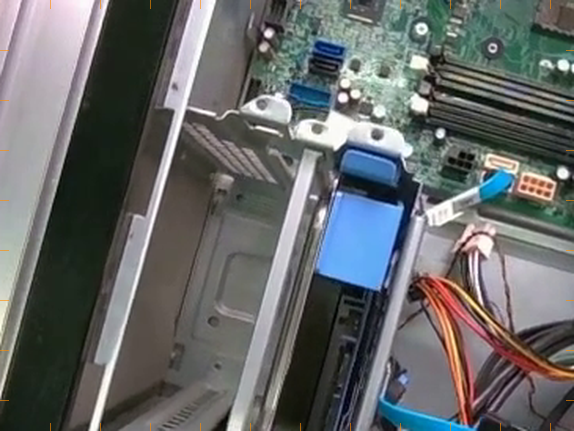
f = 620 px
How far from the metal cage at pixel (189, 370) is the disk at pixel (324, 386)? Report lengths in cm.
17.4

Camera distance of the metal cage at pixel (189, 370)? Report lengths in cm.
35.0

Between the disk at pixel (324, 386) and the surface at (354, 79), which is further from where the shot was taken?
surface at (354, 79)

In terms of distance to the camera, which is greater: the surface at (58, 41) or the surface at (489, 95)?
surface at (58, 41)

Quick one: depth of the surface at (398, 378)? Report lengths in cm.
32.4

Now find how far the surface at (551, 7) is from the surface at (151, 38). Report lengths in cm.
24.2

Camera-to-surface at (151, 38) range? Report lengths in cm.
18.8

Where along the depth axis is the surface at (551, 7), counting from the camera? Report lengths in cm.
33.5

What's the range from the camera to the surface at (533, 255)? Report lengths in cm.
33.4

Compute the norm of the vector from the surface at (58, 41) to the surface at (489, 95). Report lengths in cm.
24.5

